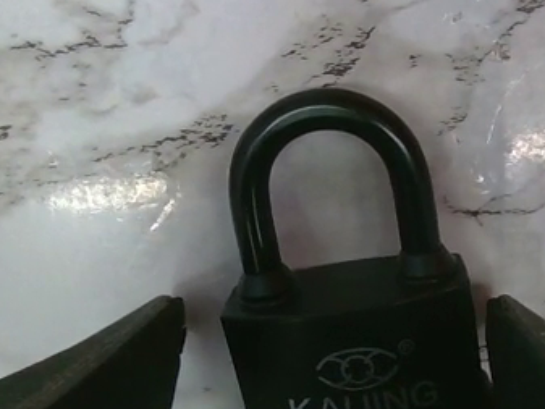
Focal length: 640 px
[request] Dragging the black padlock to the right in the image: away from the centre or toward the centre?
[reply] Away from the centre.
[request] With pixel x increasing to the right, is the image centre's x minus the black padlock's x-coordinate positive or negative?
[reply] Negative.
